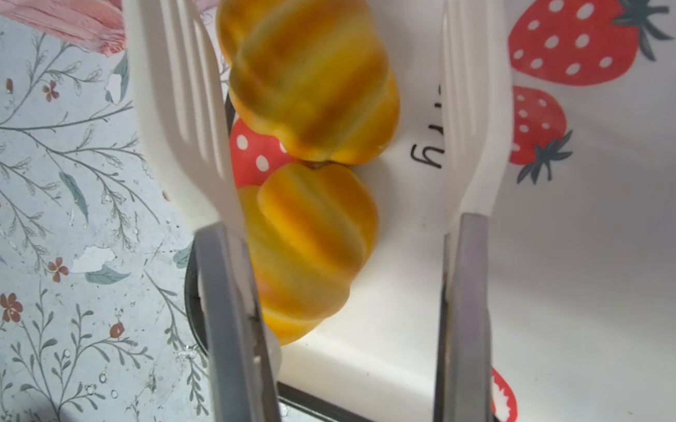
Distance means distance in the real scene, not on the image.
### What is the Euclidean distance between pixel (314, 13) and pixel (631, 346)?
184 millimeters.

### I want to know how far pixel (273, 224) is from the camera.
137 millimeters.

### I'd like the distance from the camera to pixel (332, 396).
176 millimeters.

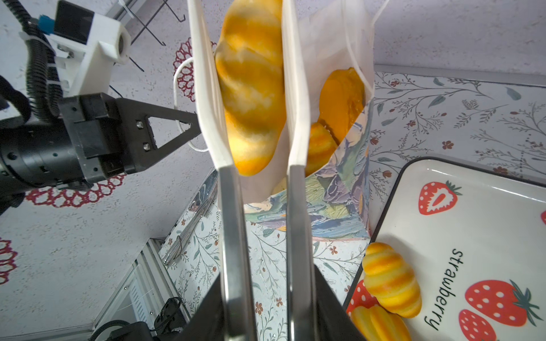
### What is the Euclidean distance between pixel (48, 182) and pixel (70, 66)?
99 millimeters.

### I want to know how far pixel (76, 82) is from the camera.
166 millimeters.

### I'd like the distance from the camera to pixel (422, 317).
269 millimeters.

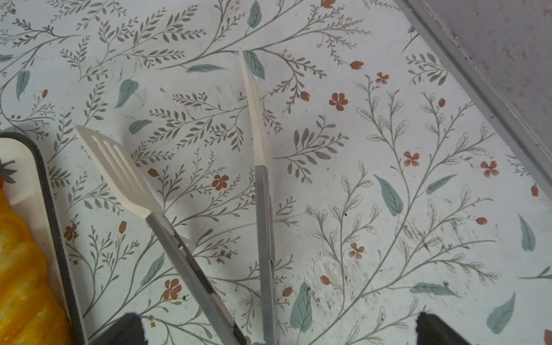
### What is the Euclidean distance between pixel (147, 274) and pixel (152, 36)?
223 millimeters.

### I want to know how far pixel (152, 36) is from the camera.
300 millimeters.

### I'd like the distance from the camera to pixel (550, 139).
269 millimeters.

